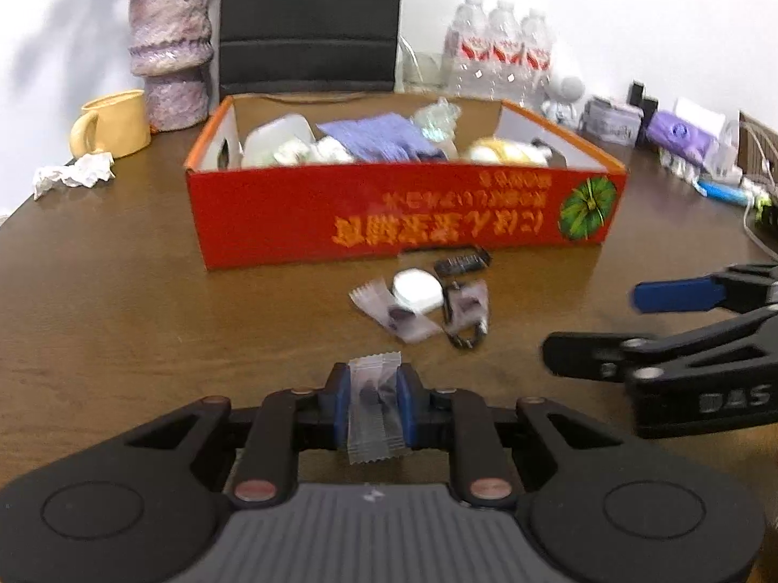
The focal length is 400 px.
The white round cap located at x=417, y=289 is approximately 1.2 in in width.
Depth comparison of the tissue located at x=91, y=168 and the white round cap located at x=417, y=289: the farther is the tissue.
